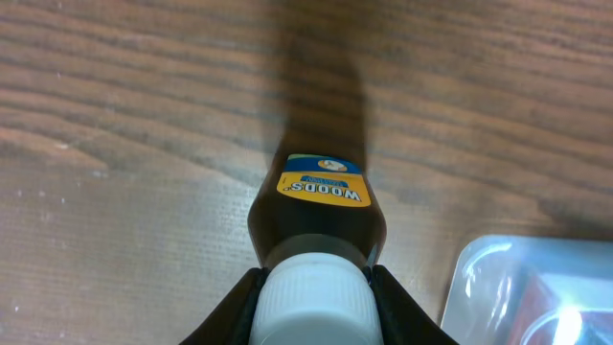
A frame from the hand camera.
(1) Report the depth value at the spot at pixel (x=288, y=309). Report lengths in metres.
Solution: Its depth is about 0.068 metres.
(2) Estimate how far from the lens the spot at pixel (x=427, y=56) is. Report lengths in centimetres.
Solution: 15.2 centimetres or so.
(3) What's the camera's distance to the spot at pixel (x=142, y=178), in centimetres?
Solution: Its depth is about 17.1 centimetres.
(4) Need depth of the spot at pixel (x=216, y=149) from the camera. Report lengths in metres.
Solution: Looks like 0.166 metres.
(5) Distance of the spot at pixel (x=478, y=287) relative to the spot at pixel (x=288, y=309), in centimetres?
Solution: It comes to 16.7 centimetres.
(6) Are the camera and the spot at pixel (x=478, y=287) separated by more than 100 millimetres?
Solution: Yes.
